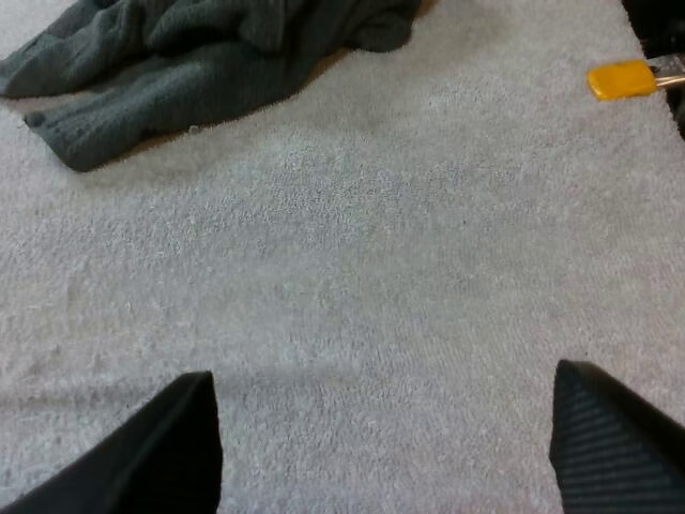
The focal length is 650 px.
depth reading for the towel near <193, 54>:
426 mm
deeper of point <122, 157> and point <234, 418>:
Point <122, 157>
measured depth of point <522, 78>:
400 mm
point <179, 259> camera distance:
359 mm
